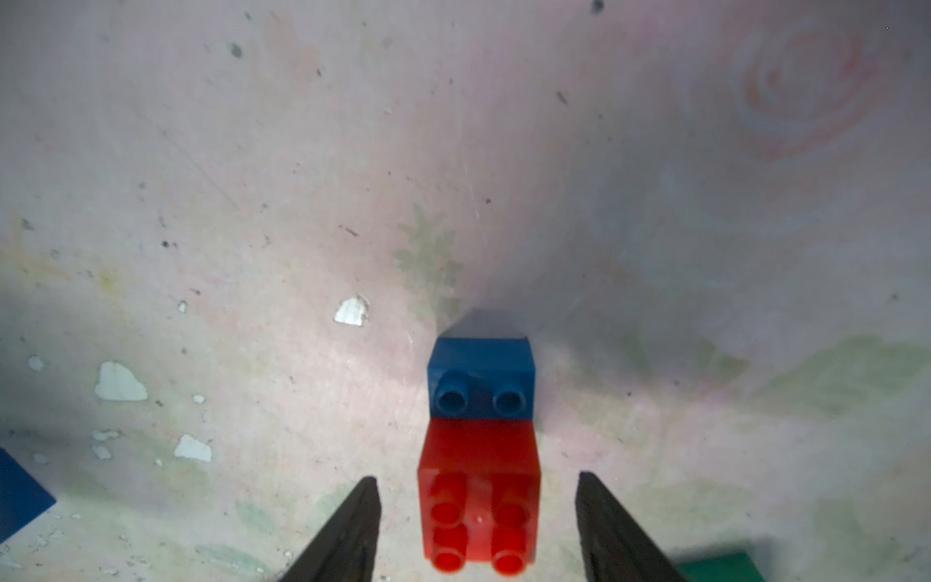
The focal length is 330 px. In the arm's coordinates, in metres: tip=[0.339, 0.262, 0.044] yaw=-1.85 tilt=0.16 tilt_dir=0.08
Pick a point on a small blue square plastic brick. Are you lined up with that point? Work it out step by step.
Small blue square plastic brick: at (480, 372)
Spot straight below the gripper: (470, 484)
Gap right in the image ≈ 0.002 m
Gap up in the image ≈ 0.030 m
Image right, in the arm's axes = (cos(yaw), sin(yaw)) = (cos(-1.85), sin(-1.85)) = (-0.276, -0.961)
Image up, in the arm's axes = (-sin(yaw), cos(yaw)) = (0.961, -0.276)
Move = gap right · image right + gap up · image up = 0.002 · (-0.276, -0.961) + 0.030 · (0.961, -0.276) = (0.028, -0.010) m
Goal = tip + move = (0.339, 0.262) + (0.028, -0.010) = (0.367, 0.252) m
Distance to move = √(0.028² + (-0.010)²) = 0.030 m
Lined up (within 0.02 m)? 0.030 ≥ 0.02, so no
